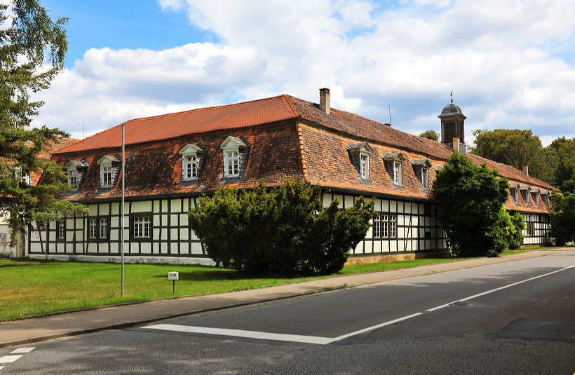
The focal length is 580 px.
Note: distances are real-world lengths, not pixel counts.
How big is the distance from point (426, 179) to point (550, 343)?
28490mm

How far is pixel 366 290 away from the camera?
53.3 ft

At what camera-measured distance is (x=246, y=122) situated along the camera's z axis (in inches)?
1171

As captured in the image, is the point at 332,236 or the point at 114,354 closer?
the point at 114,354

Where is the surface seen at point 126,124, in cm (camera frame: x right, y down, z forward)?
(-1051, -412, 3812)

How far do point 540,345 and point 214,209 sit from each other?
13672mm

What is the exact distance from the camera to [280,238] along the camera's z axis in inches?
795

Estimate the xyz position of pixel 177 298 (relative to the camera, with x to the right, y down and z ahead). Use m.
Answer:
(-2.70, 2.72, 14.26)

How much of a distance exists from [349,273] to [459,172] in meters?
16.3

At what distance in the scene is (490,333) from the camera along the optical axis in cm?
915

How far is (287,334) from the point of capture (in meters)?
9.22

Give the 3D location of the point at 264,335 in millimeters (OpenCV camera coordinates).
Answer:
(-370, 2331, 9195)

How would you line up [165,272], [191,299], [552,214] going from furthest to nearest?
[552,214] > [165,272] > [191,299]

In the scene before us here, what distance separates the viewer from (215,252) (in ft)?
69.6

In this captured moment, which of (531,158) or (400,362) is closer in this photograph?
(400,362)

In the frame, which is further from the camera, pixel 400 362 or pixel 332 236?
pixel 332 236

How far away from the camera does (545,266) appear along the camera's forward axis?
2580 cm

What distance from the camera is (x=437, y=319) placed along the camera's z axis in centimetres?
1048

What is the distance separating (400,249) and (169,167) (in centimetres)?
1348

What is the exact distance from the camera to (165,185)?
30.0 meters

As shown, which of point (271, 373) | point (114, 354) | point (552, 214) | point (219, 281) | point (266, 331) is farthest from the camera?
point (552, 214)

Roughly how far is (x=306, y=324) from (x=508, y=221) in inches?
1206

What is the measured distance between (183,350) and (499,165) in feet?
183
